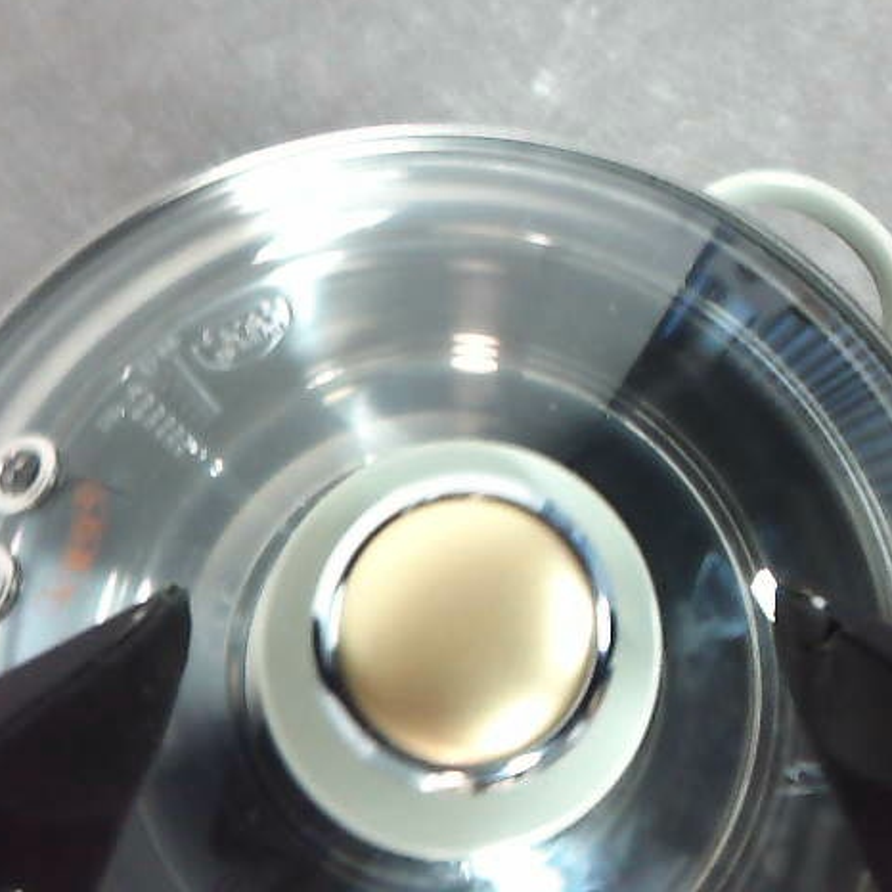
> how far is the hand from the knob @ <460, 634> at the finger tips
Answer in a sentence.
The knob @ <460, 634> is located 0.5 cm from the end effector's fingertips.
